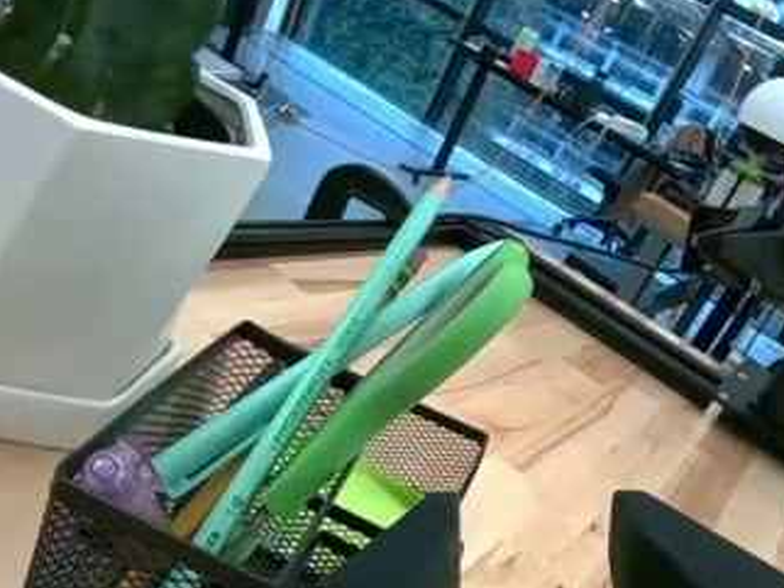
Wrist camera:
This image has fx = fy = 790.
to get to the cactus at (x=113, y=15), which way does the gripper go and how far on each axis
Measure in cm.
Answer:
Left: 13.1 cm, up: 8.5 cm and forward: 19.5 cm
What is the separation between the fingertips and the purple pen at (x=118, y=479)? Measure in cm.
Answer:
Approx. 12.3 cm
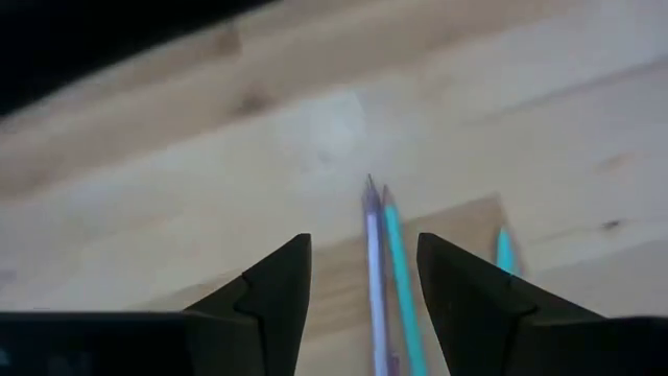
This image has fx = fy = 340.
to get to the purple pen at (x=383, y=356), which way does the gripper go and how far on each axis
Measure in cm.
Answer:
Right: 1.5 cm, down: 9.0 cm and forward: 4.3 cm
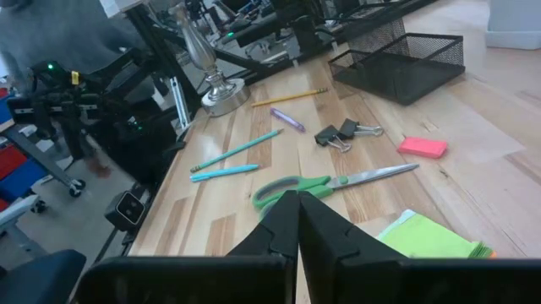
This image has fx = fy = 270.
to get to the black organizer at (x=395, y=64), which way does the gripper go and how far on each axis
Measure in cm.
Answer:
Right: 19.3 cm, up: 3.6 cm and forward: 37.4 cm
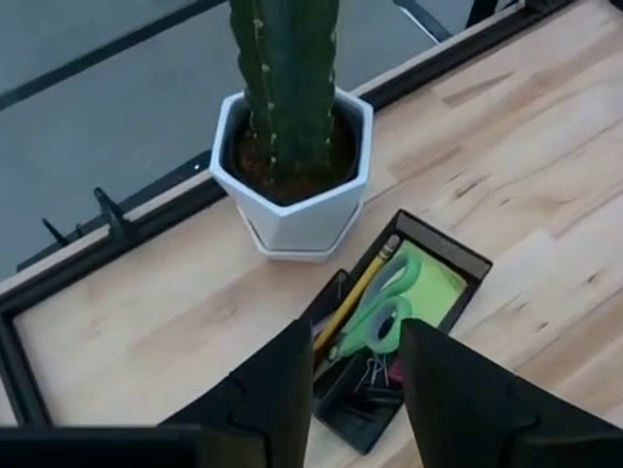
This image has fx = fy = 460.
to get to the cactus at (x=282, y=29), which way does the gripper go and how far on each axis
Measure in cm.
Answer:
Left: 3.0 cm, up: 9.1 cm and forward: 20.0 cm
